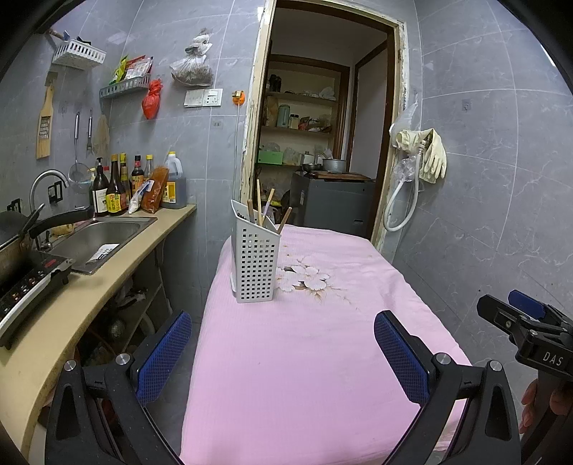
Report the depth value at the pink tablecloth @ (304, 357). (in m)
0.300
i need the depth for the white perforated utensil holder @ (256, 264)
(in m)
0.375
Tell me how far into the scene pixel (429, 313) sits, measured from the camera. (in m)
0.405
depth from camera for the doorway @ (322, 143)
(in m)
2.120
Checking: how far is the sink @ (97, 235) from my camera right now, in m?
0.678
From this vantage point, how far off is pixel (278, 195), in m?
2.172
